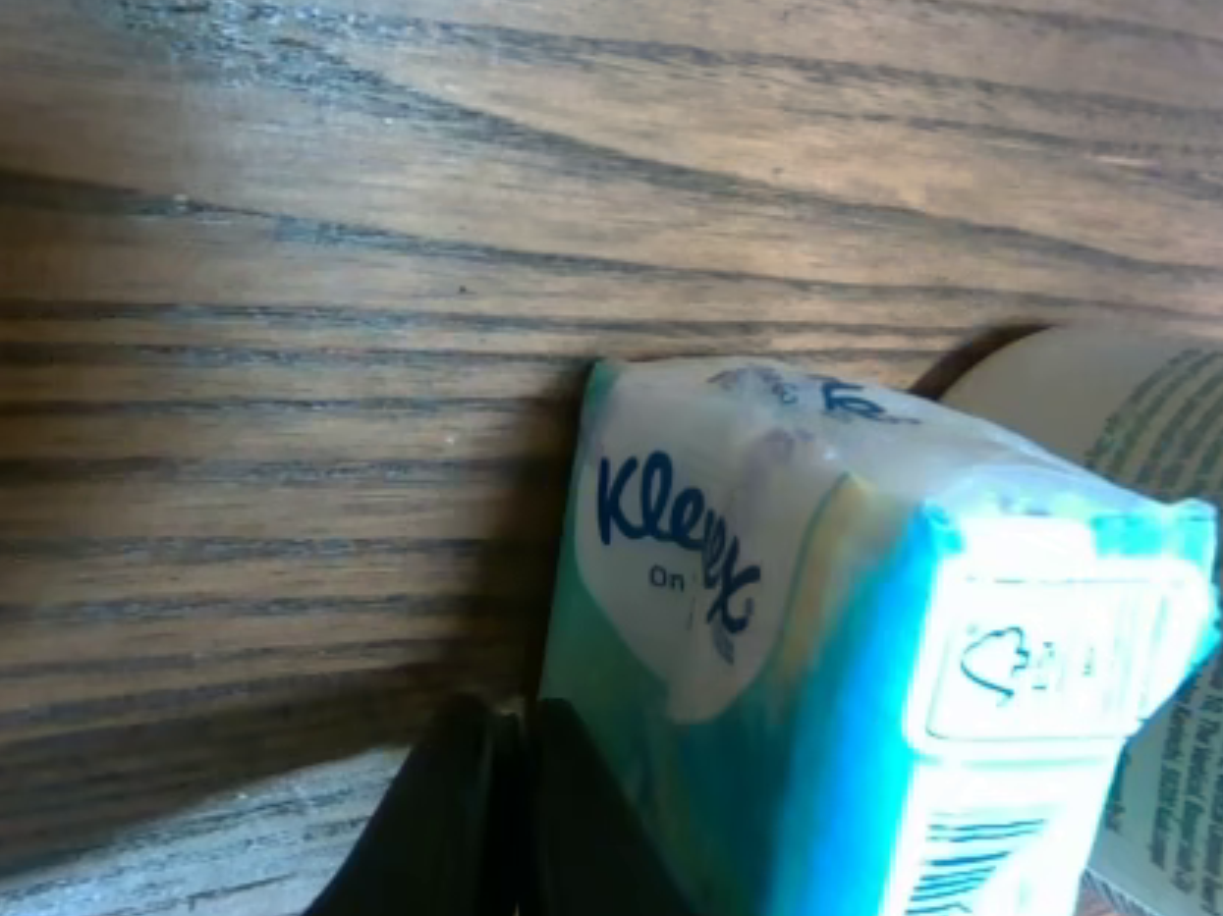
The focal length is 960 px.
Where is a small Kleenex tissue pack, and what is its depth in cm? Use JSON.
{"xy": [885, 617], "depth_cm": 5.8}
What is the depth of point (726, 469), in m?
0.07
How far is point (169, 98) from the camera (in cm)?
7.8
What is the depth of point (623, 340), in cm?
10.2
